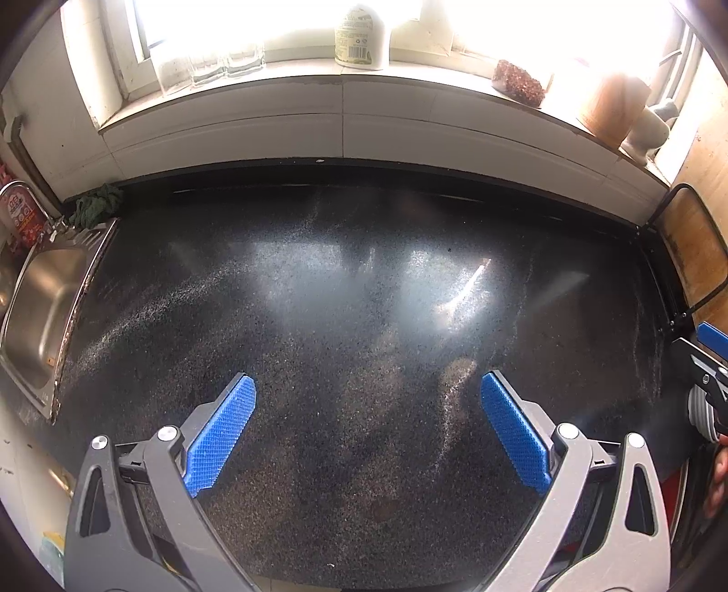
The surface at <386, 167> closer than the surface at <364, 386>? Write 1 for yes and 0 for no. 0
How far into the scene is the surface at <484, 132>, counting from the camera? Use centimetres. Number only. 31.2
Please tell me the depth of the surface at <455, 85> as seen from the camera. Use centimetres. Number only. 25.8
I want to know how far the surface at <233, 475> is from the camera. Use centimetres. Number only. 21.2
